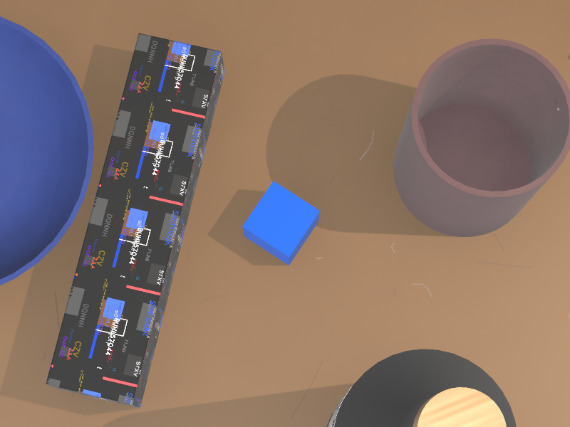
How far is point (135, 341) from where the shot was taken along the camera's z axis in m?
0.717

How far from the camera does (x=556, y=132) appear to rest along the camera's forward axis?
69.5cm

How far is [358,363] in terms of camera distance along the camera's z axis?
756 millimetres

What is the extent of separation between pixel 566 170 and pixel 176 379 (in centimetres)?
25.2

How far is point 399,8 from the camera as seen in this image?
31.28 inches

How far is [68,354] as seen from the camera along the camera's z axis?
0.716m

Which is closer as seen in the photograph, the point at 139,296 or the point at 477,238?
the point at 139,296

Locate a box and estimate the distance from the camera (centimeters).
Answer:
[137,221], 73.0 centimeters

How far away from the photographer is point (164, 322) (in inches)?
29.92

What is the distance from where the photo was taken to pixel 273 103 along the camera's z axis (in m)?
0.784

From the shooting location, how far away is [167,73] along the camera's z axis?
29.33 inches

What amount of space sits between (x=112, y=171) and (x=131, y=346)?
0.316ft

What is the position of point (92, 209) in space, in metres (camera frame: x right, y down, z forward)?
(-0.104, -0.002, 0.731)

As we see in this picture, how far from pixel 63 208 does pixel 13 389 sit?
0.105 m

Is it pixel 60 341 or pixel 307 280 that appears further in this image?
pixel 307 280

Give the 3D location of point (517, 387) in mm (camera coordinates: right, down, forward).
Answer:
(129, 97, 753)

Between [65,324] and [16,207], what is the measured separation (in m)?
0.087
